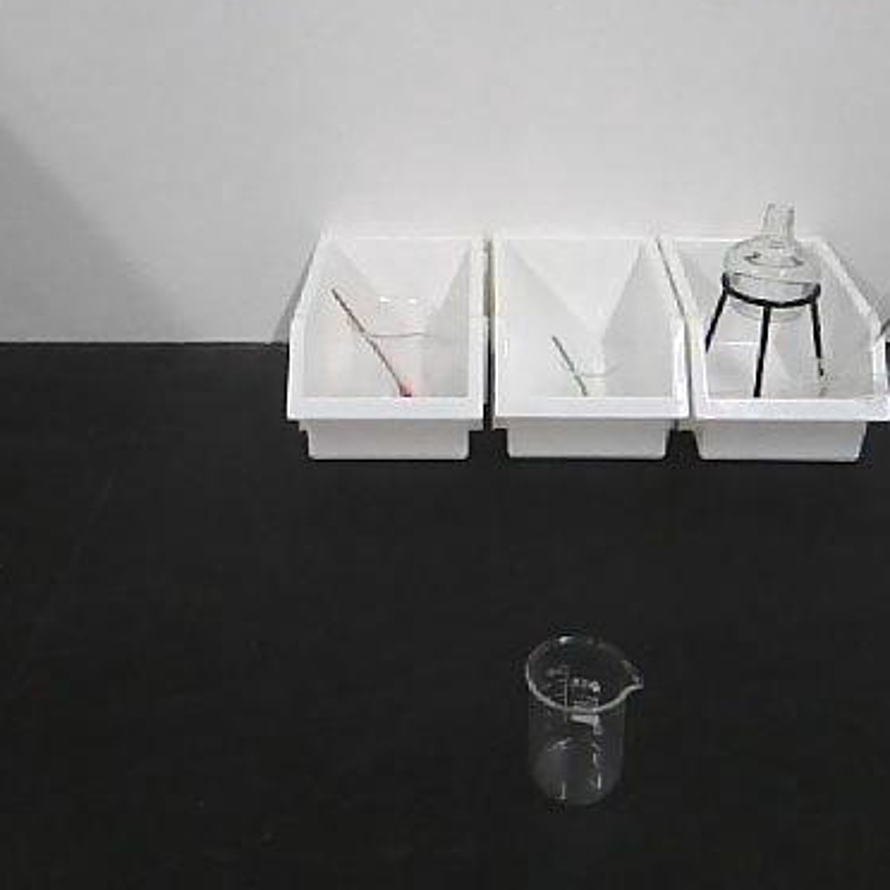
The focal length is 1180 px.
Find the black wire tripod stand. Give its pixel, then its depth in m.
(802, 300), 1.047 m
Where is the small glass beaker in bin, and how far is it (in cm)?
(393, 319), 111.7 cm
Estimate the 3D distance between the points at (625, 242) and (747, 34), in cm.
21.5
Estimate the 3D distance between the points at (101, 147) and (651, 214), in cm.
50.9
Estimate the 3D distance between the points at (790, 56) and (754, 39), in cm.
3.6
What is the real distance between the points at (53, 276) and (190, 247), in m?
0.141
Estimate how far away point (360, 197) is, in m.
1.093
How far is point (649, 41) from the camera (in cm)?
103.6
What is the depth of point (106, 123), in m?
1.064
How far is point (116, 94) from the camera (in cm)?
105.2
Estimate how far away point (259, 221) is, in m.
1.100
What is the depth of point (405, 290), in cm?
111.6
